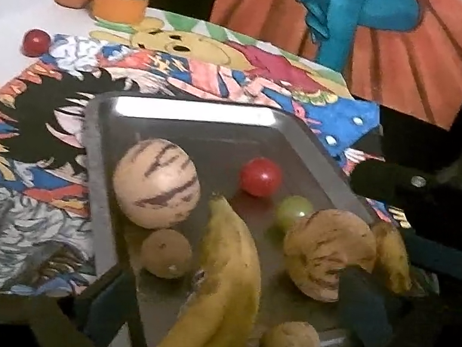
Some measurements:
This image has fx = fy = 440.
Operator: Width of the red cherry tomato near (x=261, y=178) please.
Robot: 3.1 cm.
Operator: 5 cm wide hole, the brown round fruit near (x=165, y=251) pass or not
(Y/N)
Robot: Y.
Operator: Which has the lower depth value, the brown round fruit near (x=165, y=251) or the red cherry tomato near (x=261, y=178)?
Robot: The brown round fruit.
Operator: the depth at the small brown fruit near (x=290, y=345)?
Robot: 19.3 cm.
